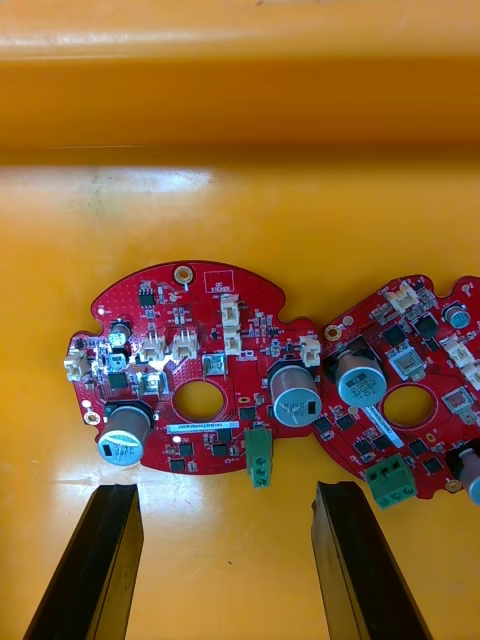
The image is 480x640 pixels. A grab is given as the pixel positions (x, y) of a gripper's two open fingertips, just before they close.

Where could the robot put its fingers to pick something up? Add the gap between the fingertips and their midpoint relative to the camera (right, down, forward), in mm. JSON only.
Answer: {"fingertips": [[216, 450], [297, 451]], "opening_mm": 32, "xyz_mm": [10, 55, 152]}

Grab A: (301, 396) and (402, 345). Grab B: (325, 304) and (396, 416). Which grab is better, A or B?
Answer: B

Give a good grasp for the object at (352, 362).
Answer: [[363, 416], [366, 317]]

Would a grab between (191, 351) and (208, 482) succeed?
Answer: No

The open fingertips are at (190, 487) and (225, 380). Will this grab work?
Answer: No

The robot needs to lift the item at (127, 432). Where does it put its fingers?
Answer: [[76, 411], [177, 439]]

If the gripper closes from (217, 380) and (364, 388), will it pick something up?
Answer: No

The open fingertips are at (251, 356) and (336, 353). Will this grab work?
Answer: No

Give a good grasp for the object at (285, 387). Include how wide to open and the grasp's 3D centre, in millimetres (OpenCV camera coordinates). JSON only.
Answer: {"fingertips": [[283, 445], [300, 284]], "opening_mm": 65, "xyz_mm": [21, 22, 137]}

